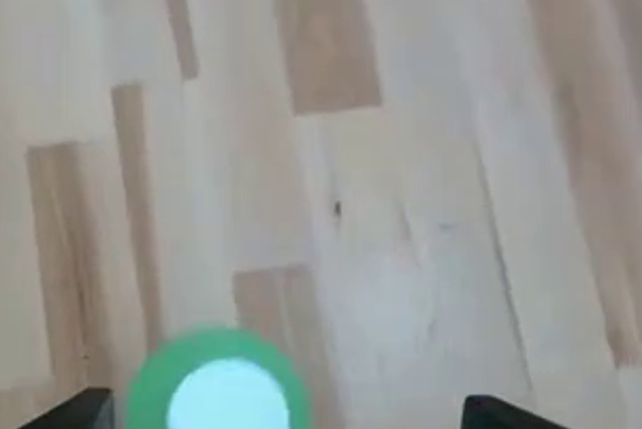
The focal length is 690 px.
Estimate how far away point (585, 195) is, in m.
0.35
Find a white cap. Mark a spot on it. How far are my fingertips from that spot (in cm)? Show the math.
Where the fingertips would meet: pixel (294, 420), depth ≈ 10.9 cm
White cap: pixel (229, 404), depth ≈ 15.2 cm
Forward = object depth - fingertip depth = 15.2 - 10.9 = 4.3 cm
Right of the fingertips ≈ -1.0 cm
Down from the fingertips ≈ 0.4 cm
Total distance = √(forward² + right² + down²) = √(4.3² + (-1.0)² + 0.4²) = 4.4 cm
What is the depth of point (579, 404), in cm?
32.8
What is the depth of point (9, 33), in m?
0.34
